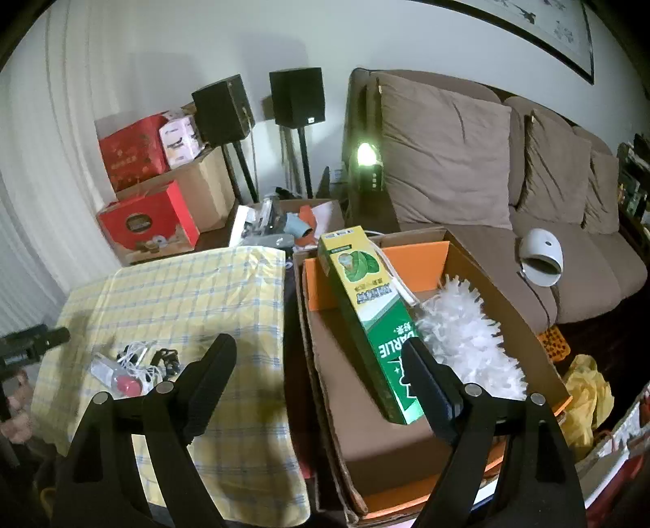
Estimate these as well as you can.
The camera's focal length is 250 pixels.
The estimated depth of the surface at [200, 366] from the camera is 8 cm.
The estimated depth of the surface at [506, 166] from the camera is 69 cm.
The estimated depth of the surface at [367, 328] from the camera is 24 cm.
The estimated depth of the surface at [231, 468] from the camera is 19 cm.
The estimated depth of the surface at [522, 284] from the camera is 55 cm.
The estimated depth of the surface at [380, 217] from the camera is 54 cm.
